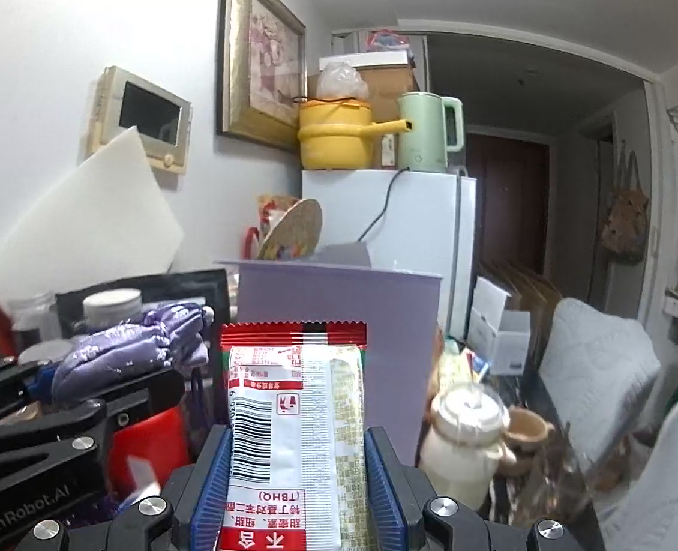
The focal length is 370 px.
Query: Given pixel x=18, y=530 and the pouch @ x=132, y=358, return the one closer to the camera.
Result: The closer one is pixel x=18, y=530.
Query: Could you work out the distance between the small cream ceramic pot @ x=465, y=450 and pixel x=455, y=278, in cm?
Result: The distance is about 74.2 cm.
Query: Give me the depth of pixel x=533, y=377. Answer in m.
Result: I'd say 0.781 m.
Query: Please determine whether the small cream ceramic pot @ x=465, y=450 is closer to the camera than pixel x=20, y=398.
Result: No
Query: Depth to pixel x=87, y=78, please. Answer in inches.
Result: Approximately 16.5 in.
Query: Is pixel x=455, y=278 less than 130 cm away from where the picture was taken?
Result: Yes
